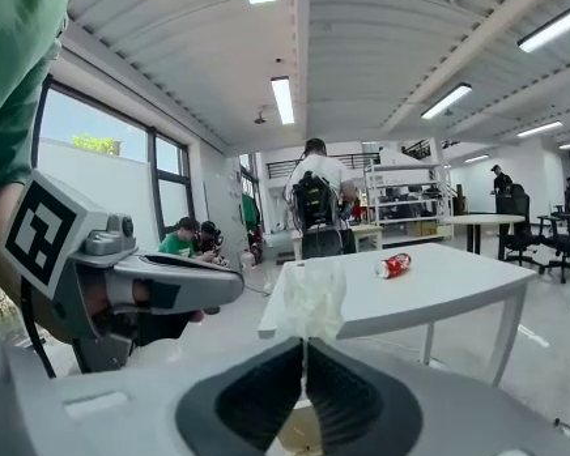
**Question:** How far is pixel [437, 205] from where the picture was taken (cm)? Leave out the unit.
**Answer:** 381

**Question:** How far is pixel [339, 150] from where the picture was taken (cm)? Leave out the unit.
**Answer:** 511

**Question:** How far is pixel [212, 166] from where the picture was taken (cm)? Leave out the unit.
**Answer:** 397

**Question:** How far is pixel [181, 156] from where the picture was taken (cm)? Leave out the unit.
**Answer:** 341

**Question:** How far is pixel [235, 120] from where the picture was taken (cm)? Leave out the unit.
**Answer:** 351

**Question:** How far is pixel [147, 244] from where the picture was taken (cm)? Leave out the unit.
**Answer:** 241

